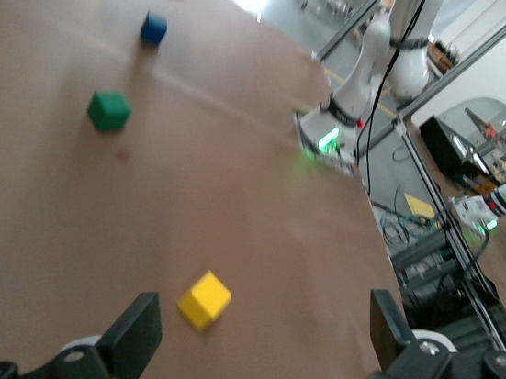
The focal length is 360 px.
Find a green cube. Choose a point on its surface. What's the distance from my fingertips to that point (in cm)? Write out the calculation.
Where the fingertips would meet: at (267, 297), depth ≈ 16.4 cm
Green cube: at (109, 110), depth ≈ 62.8 cm
Ahead = object depth − fingertip depth = 62.8 − 16.4 = 46.4 cm
Right of the fingertips ≈ -30.9 cm
Down from the fingertips ≈ -15.5 cm
Straight-line distance = √(ahead² + right² + down²) = √(46.4² + (-30.9)² + (-15.5)²) = 57.9 cm
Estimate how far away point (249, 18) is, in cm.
149.6
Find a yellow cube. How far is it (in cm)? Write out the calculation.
Pixel: (204, 303)
Edges: (192, 288), (219, 315)
Size in the image = √((219 − 192)² + (315 − 288)²) = 38 px
True size ≈ 5.7 cm
Distance = focal length × true size ÷ size in the image = 360 × 5.7 ÷ 38 = 54.0 cm
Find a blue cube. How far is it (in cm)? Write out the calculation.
Pixel: (154, 26)
Edges: (148, 42), (159, 16)
Size in the image = √((159 − 148)² + (42 − 16)²) = 28 px
True size ≈ 7.0 cm
Distance = focal length × true size ÷ size in the image = 360 × 7.0 ÷ 28 = 90.0 cm
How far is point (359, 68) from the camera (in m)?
1.050
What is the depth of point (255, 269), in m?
0.678
